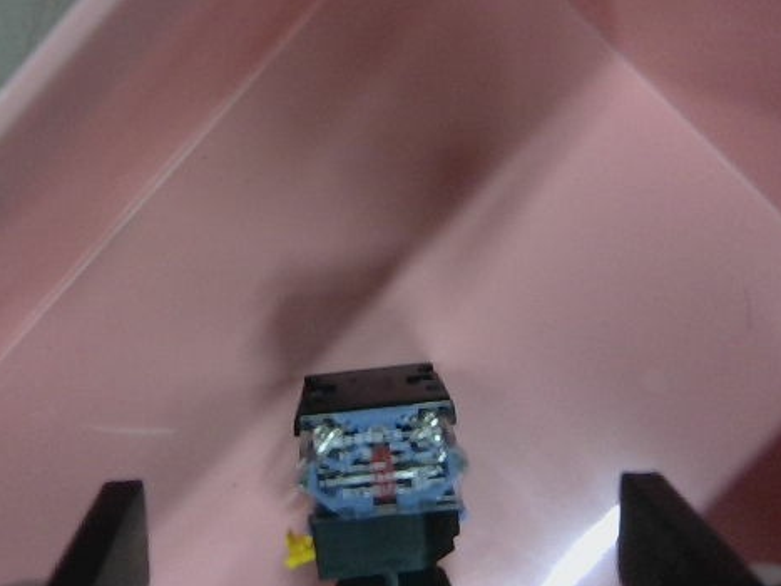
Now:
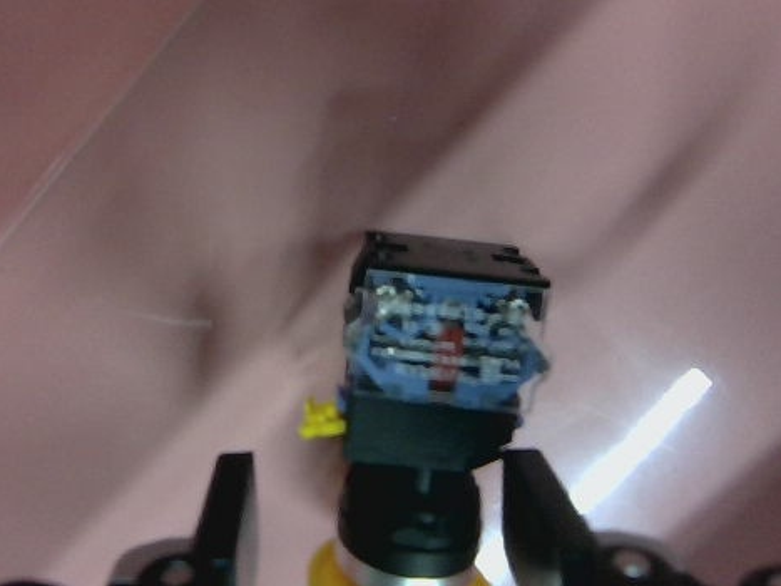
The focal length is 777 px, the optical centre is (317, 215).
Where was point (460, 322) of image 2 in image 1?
[385, 443]
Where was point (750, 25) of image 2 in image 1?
[617, 199]
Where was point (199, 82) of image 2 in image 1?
[171, 240]
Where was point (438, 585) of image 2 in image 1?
out of view
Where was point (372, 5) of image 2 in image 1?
[314, 180]
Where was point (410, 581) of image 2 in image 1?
out of view
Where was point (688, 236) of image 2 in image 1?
[578, 370]
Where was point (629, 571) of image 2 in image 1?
on the gripper
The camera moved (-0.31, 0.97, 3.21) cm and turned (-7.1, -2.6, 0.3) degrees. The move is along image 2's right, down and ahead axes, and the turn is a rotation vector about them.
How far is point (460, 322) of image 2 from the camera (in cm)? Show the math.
In image 1: (385, 443)
Lens distortion: small
Without the rotation = (385, 443) rotated by (7.1, 2.6, -0.3) degrees = (419, 342)
Parallax in x = 419 − 460 = -41 px
Pixels from centre = 419 − 317 = 102 px
Depth = (focal length × move right − pixels from centre × move ahead) / parallax = (777 × (-0.31) − 102 × 3.21) / (-41) = (-240.87 − 327.42) / (-41) = -568.29 / (-41) = 13.9 cm
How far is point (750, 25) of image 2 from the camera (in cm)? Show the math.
In image 1: (617, 199)
Lens distortion: small
Without the rotation = (617, 199) rotated by (7.1, 2.6, -0.3) degrees = (661, 99)
Parallax in x = 661 − 750 = -89 px
Pixels from centre = 661 − 317 = 344 px
Depth = (focal length × move right − pixels from centre × move ahead) / parallax = (777 × (-0.31) − 344 × 3.21) / (-89) = (-240.87 − 1104.24) / (-89) = -1345.11 / (-89) = 15.1 cm
